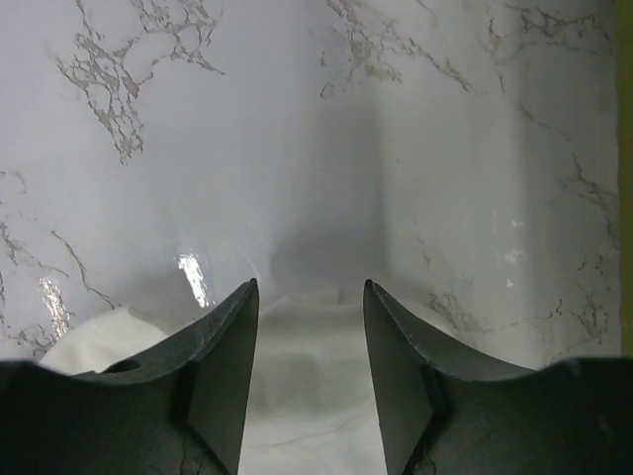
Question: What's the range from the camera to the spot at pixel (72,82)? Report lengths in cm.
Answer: It's 15.8 centimeters away.

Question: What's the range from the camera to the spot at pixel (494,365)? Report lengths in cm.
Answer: It's 7.3 centimeters away.

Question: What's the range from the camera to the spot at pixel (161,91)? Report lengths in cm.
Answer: It's 15.8 centimeters away.

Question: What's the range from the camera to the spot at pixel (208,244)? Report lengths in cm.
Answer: It's 16.8 centimeters away.

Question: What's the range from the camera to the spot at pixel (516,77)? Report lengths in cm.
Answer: It's 15.4 centimeters away.

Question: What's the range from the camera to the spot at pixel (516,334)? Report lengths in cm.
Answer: It's 17.3 centimeters away.

